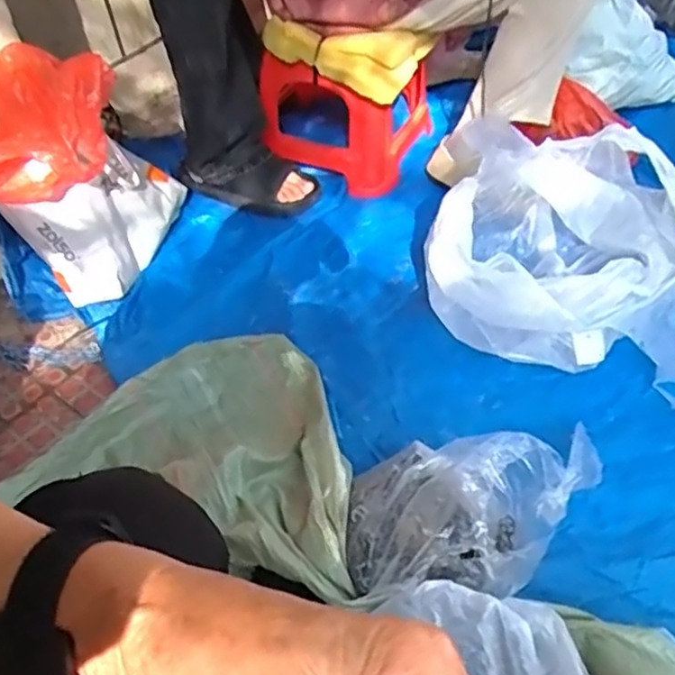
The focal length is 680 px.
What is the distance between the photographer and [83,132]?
941mm

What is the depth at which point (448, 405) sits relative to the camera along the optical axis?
98.5cm

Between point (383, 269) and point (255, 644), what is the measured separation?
101.2cm

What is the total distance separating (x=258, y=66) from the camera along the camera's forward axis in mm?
1219

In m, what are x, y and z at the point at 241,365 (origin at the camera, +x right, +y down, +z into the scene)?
(-0.138, 0.040, 0.968)

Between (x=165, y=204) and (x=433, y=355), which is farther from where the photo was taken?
(x=165, y=204)

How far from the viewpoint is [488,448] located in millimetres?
742

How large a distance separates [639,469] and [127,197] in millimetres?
869

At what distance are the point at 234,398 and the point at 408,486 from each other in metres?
0.305

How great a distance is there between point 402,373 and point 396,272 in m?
0.210

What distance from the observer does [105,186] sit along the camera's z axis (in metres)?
1.071

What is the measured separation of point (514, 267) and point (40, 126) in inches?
26.54

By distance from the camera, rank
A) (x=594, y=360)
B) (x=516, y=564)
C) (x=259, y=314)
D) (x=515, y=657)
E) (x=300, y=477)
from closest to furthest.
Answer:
(x=515, y=657) → (x=516, y=564) → (x=300, y=477) → (x=594, y=360) → (x=259, y=314)

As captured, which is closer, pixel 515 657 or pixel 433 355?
pixel 515 657

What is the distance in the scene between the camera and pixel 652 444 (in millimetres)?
927

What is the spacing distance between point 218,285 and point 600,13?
87.8 centimetres

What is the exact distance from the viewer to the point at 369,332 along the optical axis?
1.086 meters

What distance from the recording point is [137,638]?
0.187 meters

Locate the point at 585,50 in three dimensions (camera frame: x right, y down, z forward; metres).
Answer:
(0.469, -0.545, 1.327)

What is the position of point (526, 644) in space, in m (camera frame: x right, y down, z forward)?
(0.168, 0.273, 0.614)

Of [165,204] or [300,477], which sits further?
[165,204]

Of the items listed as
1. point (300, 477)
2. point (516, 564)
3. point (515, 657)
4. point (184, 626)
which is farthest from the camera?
point (300, 477)

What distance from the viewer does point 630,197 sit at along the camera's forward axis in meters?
1.097
